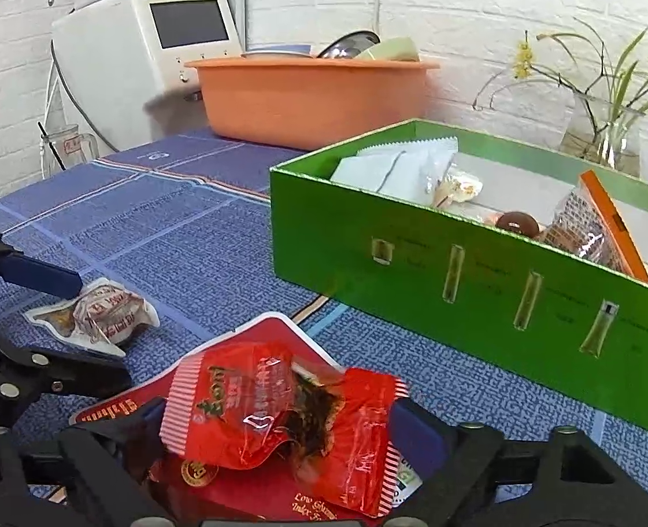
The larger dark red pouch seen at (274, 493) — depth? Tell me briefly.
11 cm from the camera.
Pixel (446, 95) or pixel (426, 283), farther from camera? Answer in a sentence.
My answer is pixel (446, 95).
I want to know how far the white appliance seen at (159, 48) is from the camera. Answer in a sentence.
I'd say 65 cm.
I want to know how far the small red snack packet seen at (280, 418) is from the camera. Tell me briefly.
Looks like 12 cm.
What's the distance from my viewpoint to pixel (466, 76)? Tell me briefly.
Looks like 60 cm.
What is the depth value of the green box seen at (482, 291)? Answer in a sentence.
It's roughly 19 cm from the lens.
